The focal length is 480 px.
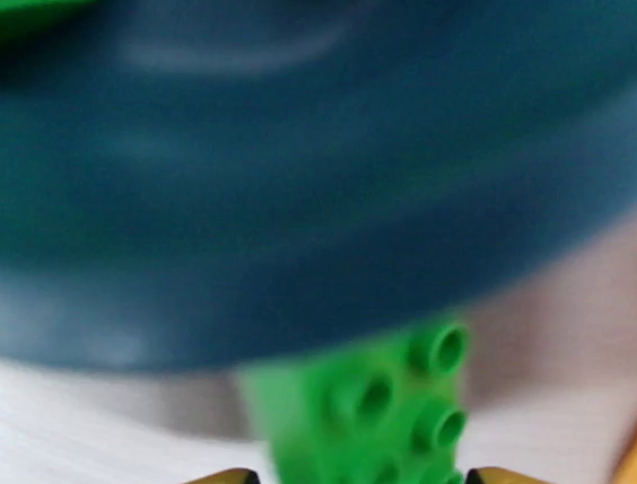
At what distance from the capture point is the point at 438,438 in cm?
7.4

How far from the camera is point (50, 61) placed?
72 mm

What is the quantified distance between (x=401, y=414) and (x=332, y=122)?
0.158 feet

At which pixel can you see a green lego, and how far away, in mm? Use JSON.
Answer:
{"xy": [377, 465], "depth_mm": 71}

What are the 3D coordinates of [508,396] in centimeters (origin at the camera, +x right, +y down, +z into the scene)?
(4.3, 3.4, 9.6)

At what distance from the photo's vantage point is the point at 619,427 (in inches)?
4.01

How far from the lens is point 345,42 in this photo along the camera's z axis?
0.07 m

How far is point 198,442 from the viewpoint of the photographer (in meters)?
0.10

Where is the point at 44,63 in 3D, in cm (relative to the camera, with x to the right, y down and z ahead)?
(-5.1, -3.4, 7.2)

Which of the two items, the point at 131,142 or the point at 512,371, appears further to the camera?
the point at 512,371

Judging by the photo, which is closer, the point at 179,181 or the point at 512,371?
the point at 179,181

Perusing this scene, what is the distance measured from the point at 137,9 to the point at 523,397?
0.368 ft

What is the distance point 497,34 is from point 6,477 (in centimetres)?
16.9

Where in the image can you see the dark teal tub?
(333, 217)

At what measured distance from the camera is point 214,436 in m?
0.10

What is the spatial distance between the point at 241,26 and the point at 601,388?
4.42 inches

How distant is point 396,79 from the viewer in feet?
0.24

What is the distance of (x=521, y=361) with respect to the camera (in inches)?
3.69
